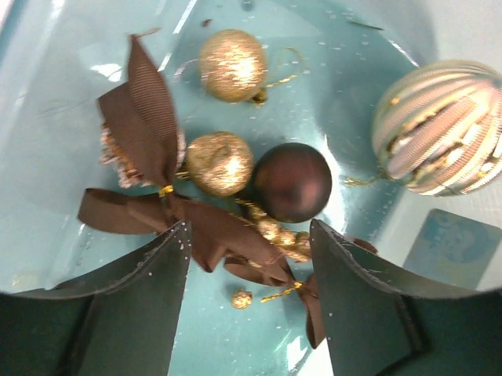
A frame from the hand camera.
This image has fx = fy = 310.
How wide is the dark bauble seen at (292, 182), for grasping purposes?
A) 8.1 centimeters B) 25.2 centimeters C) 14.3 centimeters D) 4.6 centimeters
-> D) 4.6 centimeters
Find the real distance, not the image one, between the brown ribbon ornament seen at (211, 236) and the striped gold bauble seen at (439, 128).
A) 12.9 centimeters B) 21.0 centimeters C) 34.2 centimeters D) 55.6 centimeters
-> A) 12.9 centimeters
